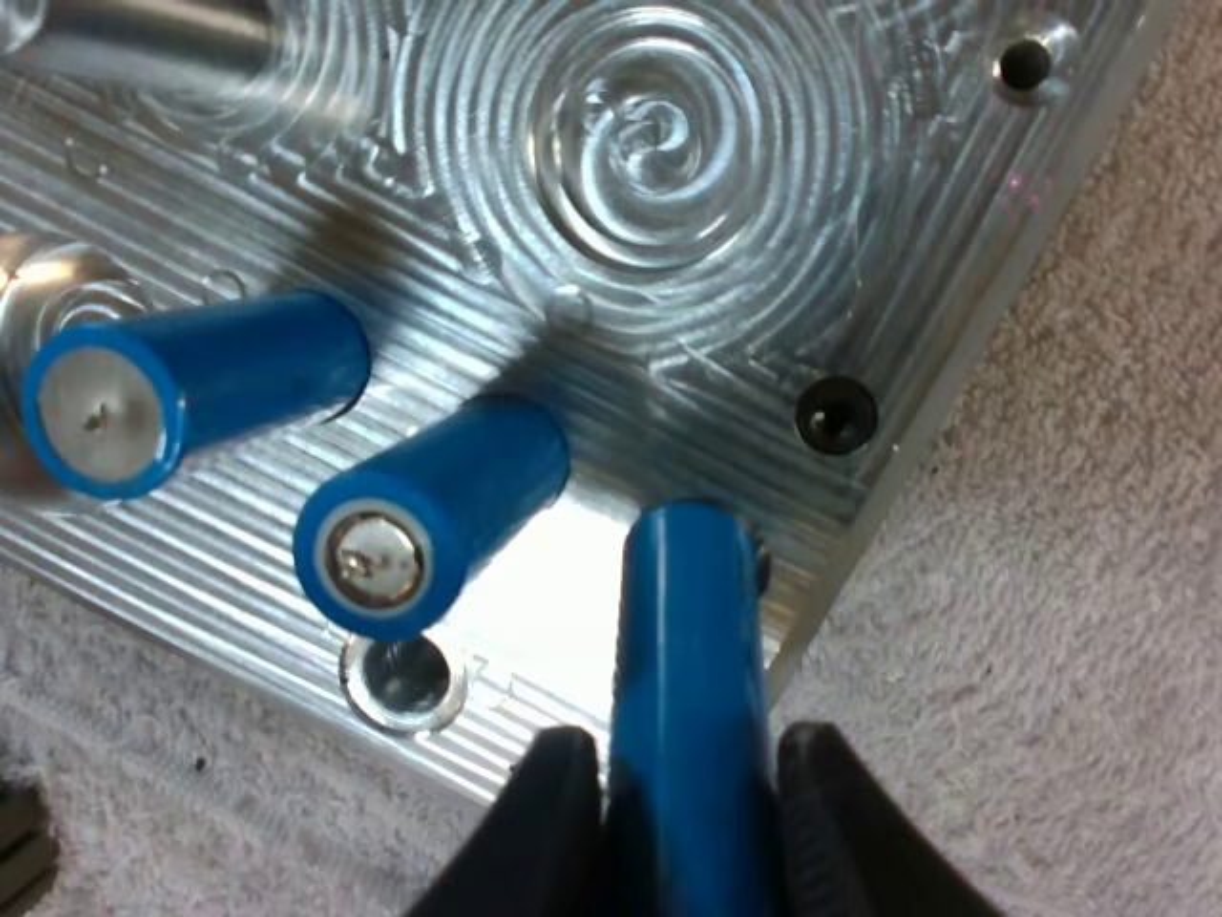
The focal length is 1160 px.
How far is the blue cylinder @ column 392, row 535 from where the picture was taken? Round it. -> Approx. 12 cm.
